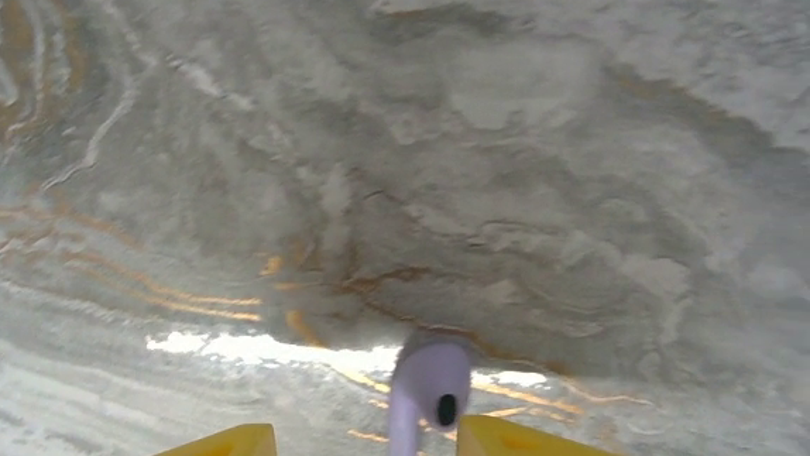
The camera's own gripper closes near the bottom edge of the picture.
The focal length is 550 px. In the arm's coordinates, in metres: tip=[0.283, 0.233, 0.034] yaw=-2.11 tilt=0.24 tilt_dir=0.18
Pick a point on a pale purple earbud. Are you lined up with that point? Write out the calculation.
Pale purple earbud: at (432, 376)
Spot straight below the gripper: (381, 382)
Error right in the picture ≈ 0.010 m
Error up in the picture ≈ 0.006 m
Picture right, in the arm's axes = (cos(yaw), sin(yaw)) = (cos(-2.11), sin(-2.11)) = (-0.513, -0.858)
Picture up, in the arm's axes = (-sin(yaw), cos(yaw)) = (0.858, -0.513)
Move = error right * picture right + error up * picture up = 0.010 * (-0.513, -0.858) + 0.006 * (0.858, -0.513) = (0.000, -0.012) m
Target = tip + move = (0.283, 0.233) + (0.000, -0.012) = (0.283, 0.221) m
Distance to move = sqrt(0.000^2 + (-0.012)^2) = 0.012 m
Lined up (within 0.02 m)? 0.012 < 0.02, so yes
